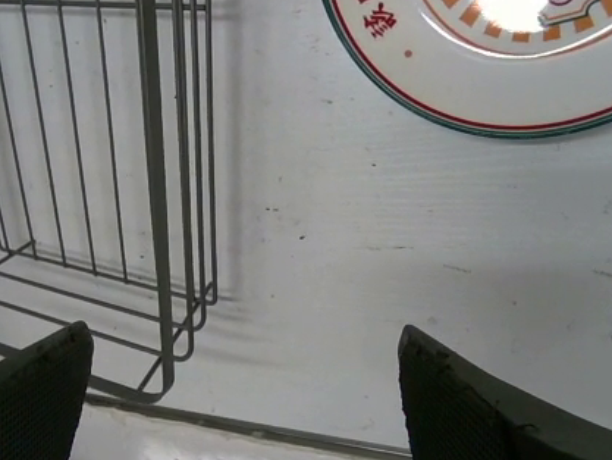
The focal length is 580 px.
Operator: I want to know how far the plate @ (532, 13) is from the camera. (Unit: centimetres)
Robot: 28.2 centimeters
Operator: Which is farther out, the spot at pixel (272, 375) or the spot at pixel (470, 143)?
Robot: The spot at pixel (272, 375)
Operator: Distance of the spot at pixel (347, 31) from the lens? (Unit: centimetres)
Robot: 30.0 centimeters
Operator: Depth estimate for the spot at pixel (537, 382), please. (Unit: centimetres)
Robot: 35.6 centimeters
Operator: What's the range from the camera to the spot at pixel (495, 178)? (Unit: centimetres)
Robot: 32.5 centimeters
